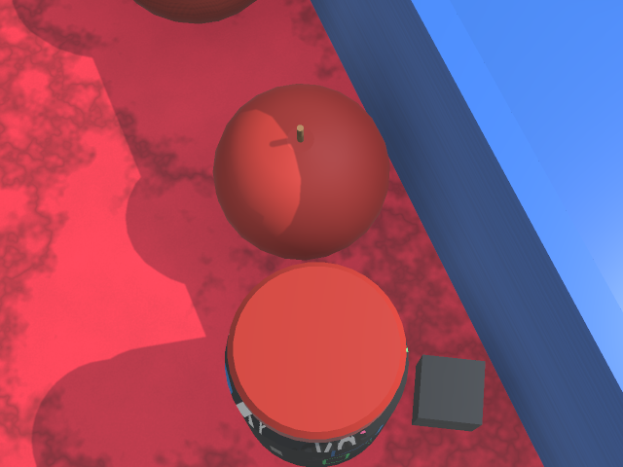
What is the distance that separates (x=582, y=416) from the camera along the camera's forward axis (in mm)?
301

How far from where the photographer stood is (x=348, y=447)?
0.298 m

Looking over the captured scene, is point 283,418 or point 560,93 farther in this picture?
point 560,93

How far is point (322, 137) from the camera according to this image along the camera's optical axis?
344 mm

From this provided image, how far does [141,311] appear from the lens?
39.0cm

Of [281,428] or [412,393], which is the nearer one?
[281,428]

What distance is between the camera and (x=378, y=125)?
407 mm

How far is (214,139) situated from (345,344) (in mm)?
157

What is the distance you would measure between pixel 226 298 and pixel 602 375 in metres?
0.172

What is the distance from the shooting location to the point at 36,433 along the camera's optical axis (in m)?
0.374

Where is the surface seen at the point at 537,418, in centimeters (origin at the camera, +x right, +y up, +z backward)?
(8.6, -7.0, -35.1)

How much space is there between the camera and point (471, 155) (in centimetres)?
30.3

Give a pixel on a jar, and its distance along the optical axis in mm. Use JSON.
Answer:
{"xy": [316, 363], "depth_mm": 286}

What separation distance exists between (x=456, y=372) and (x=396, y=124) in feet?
0.335

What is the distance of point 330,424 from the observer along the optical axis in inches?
11.05

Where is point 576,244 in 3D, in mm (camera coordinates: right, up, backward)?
(78, -3, -273)

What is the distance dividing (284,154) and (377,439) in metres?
0.122

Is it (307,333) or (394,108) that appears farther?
(394,108)
